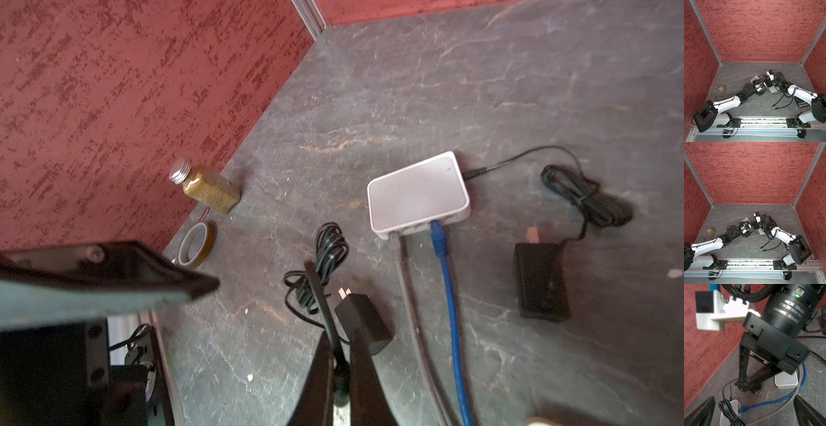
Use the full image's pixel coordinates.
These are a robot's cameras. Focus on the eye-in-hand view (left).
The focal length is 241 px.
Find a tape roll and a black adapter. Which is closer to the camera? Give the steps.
Tape roll: at (196, 243), depth ~ 48.1 cm
Black adapter: at (364, 321), depth ~ 22.7 cm
Depths: 22.7 < 48.1
Closer: black adapter
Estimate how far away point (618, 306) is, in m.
0.171
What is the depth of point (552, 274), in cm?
17.1
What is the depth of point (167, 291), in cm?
7.7
